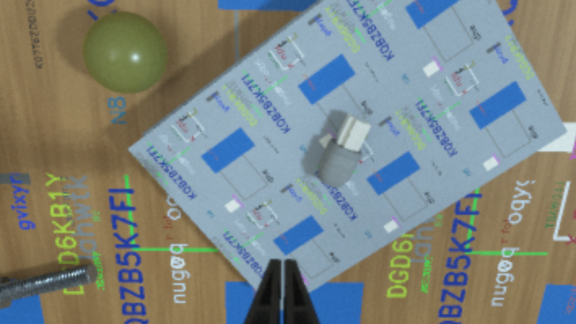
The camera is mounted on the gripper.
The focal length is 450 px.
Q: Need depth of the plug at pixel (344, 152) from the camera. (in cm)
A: 21.9
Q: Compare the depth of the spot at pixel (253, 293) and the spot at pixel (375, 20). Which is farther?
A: spot at pixel (253, 293)
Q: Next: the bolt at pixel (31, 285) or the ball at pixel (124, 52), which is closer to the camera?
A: ball
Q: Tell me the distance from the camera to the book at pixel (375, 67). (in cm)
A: 21.8
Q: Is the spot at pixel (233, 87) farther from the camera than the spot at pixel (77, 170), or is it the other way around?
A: spot at pixel (77, 170)
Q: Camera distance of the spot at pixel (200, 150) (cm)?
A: 23.2
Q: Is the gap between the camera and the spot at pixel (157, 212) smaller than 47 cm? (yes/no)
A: Yes
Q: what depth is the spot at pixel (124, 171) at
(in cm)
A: 26.3
